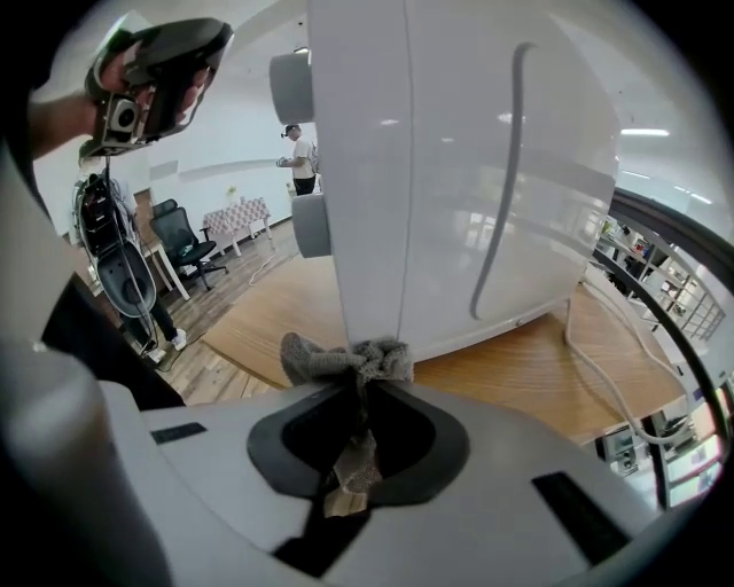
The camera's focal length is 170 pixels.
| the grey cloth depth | 9.7 cm |
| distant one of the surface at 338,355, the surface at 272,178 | the surface at 272,178 |
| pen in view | false |
